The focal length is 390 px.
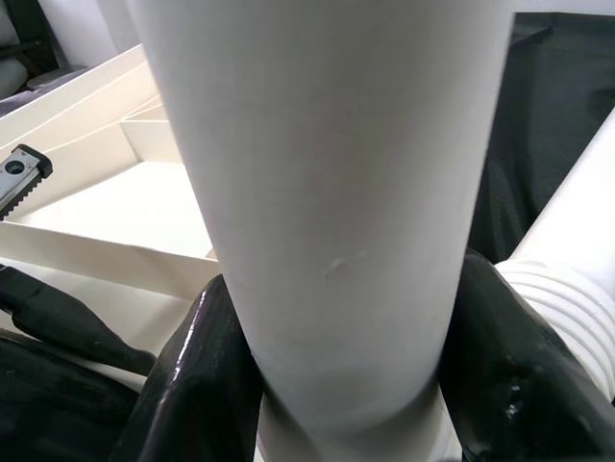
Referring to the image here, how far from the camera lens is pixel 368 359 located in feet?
0.176

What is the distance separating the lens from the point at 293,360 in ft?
0.181

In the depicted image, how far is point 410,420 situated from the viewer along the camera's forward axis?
0.065 meters

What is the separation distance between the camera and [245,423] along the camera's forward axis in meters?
0.061

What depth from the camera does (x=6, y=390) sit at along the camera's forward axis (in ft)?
0.430

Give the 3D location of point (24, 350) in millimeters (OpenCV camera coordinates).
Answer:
(-104, 46, 141)

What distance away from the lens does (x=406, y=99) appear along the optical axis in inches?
1.62

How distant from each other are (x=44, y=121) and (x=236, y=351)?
341 millimetres

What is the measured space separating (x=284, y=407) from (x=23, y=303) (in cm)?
13.7

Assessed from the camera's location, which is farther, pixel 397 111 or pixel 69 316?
pixel 69 316

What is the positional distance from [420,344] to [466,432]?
0.021 m

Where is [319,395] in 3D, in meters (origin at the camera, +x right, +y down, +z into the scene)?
(0.002, 0.025, 0.058)

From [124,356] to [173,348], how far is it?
0.102 meters

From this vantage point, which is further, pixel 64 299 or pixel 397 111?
pixel 64 299

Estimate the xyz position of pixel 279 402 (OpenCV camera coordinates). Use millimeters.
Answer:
(-5, 29, 64)

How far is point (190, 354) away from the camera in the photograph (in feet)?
0.190

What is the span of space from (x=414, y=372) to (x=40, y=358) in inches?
5.60

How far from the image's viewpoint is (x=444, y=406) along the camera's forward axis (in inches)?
2.87

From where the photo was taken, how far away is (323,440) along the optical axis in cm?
6.5

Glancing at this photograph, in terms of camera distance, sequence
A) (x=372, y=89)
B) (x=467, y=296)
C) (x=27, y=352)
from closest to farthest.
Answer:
(x=372, y=89), (x=467, y=296), (x=27, y=352)

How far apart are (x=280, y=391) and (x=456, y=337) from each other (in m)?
0.030

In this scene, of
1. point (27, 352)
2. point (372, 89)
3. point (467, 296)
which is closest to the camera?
point (372, 89)
